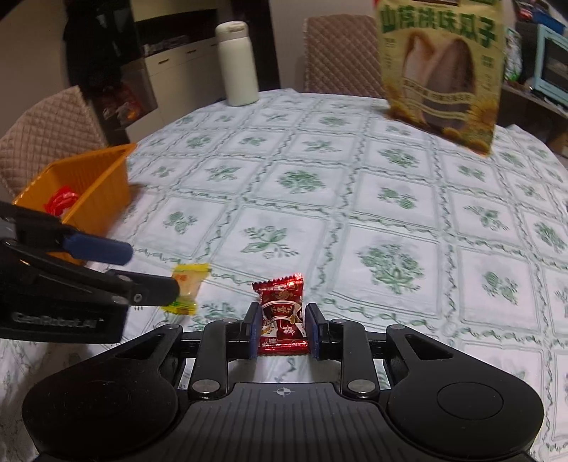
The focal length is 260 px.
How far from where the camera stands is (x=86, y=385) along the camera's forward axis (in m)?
0.046

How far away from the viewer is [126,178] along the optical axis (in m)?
0.273

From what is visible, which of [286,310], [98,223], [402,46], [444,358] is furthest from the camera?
[402,46]

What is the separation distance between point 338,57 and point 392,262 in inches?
40.18

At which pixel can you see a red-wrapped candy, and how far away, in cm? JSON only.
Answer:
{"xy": [282, 320], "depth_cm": 14.1}

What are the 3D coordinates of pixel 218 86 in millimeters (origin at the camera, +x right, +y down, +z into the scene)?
(-720, -1759, 2488)

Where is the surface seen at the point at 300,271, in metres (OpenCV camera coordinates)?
(0.012, 0.019, 0.198)

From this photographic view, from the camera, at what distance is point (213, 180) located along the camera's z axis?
0.972ft

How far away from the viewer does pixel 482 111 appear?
0.831 feet

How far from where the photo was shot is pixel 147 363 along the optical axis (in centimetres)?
6.1

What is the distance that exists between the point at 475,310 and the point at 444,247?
2.47 inches

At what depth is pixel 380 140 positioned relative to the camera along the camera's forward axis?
0.327 meters

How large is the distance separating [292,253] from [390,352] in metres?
0.137

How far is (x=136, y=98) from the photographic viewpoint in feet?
5.685

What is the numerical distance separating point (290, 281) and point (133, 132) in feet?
7.170

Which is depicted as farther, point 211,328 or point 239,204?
point 239,204

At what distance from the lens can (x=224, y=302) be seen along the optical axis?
0.186 m

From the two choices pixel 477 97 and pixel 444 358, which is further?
pixel 477 97
